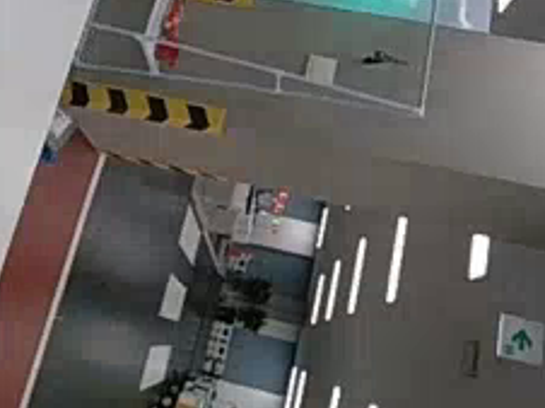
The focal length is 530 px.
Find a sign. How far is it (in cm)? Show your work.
Location: (519, 339)
Edges: (497, 340), (543, 340)
Size in the image = 543 - 497 = 46 px
Real size ≈ 23.7 cm
Distance from the camera = focal length · real size / size in the image = 530 · 23.7 / 46 = 273.1 cm
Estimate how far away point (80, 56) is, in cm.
244.0
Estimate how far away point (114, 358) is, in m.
4.67
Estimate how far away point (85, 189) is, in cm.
309.3
